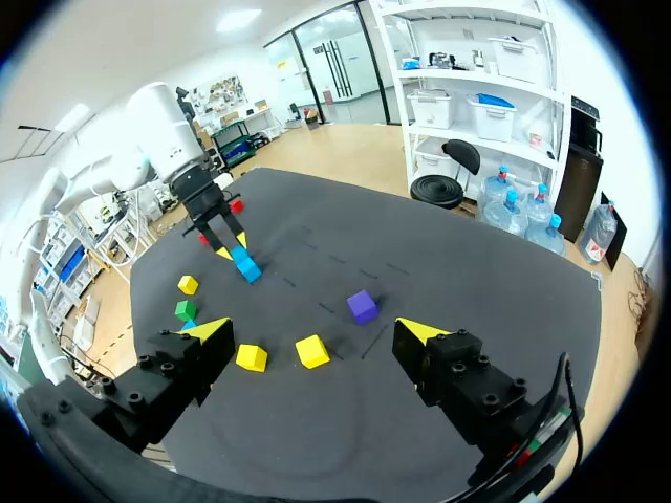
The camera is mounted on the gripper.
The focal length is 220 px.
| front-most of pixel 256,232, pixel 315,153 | Pixel 256,232 |
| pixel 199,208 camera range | 1.1 feet |
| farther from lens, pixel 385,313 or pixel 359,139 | Pixel 359,139 |
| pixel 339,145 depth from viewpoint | 10.0 feet |
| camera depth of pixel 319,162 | 9.0 feet |
